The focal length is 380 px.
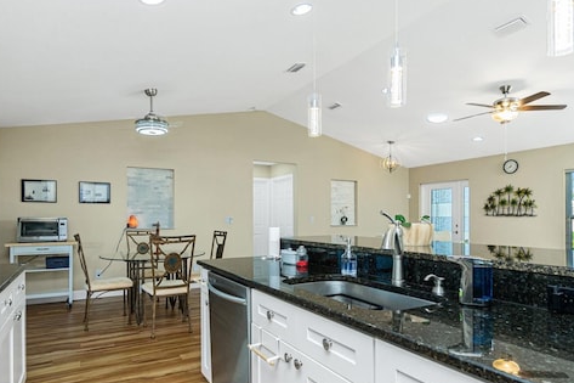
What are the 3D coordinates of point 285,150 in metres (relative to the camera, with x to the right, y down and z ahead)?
(-0.03, -0.74, 6.96)

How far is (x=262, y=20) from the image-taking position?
305 cm

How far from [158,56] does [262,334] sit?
2.72m

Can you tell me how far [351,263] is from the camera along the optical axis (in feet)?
7.03

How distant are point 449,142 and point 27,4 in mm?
6223

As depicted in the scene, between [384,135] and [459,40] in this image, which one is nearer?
[459,40]

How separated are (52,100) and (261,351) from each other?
3.83 m

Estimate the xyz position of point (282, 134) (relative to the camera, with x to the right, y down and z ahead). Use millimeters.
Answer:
(-98, -1025, 6932)

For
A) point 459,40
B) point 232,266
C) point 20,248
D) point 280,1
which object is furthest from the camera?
point 20,248

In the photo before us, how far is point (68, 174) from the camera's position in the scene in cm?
520

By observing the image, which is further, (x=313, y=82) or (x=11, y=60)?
(x=313, y=82)

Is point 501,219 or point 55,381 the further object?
point 501,219

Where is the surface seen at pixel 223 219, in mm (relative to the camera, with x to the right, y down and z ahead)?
(-1069, 480, 6285)

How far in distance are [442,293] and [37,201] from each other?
5.31 meters

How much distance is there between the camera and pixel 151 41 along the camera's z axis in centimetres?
312

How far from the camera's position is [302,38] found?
352cm

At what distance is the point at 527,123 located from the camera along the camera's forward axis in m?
5.53

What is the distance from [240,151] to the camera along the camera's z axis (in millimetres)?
6495

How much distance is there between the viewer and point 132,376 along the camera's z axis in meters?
2.70

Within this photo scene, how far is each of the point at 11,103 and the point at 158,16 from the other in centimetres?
246

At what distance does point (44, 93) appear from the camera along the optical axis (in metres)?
3.85

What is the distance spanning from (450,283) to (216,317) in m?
1.36

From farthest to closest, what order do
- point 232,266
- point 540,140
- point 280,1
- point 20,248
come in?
point 540,140 > point 20,248 > point 280,1 > point 232,266
